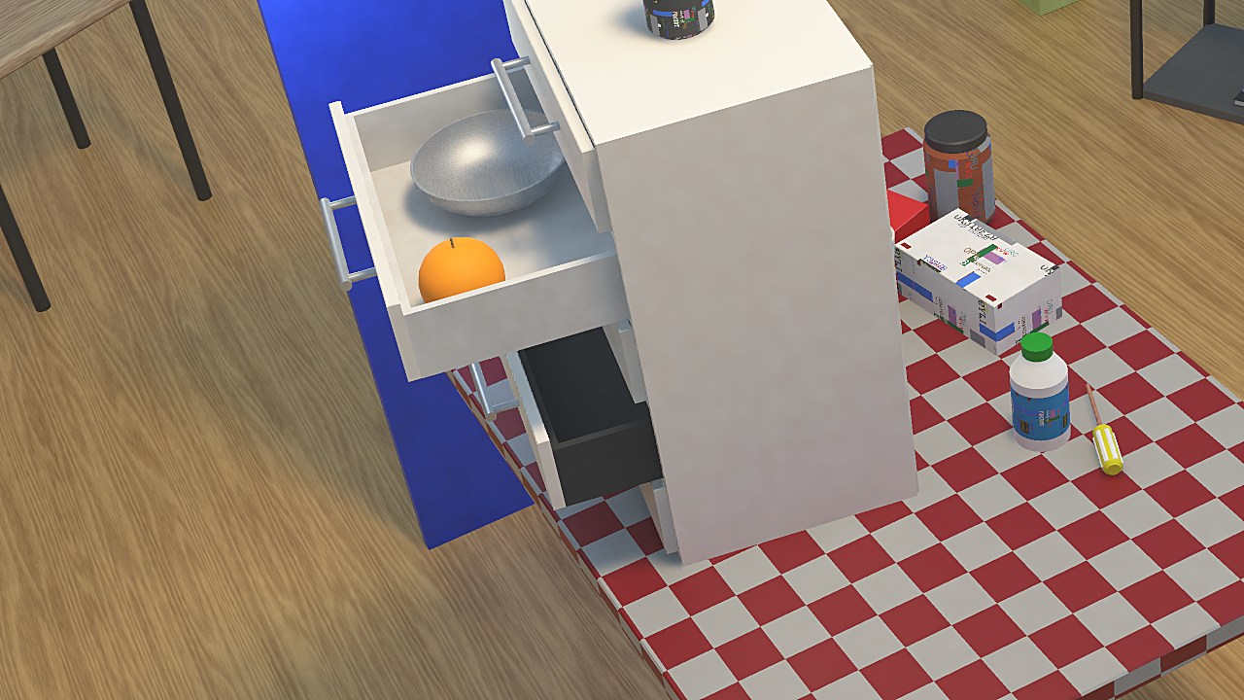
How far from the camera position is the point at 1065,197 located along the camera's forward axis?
3495 millimetres

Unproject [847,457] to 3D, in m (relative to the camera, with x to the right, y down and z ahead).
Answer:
(0.216, 0.103, 2.028)

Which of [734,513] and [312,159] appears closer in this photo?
[734,513]

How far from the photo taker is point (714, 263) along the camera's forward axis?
1.857 metres

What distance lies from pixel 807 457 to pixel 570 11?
1.559ft

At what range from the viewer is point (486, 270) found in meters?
1.877

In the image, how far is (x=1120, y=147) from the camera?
358.1 centimetres

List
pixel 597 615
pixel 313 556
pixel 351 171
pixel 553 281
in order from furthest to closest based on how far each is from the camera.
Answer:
pixel 313 556
pixel 597 615
pixel 351 171
pixel 553 281

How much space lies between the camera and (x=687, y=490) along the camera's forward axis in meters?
2.001

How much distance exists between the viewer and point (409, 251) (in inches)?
79.55

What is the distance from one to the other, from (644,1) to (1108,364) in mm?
665

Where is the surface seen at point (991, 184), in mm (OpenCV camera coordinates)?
(416, -186, 2380)

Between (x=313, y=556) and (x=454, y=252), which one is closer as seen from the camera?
(x=454, y=252)

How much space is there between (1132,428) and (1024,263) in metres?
0.226

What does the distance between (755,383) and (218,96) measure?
252.6cm

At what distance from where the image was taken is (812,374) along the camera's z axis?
6.422ft

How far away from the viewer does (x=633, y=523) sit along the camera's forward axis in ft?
6.945

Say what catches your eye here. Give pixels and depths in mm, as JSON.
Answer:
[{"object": "screwdriver", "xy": [1105, 443], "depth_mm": 2064}, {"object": "bowl", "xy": [487, 164], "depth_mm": 2108}]
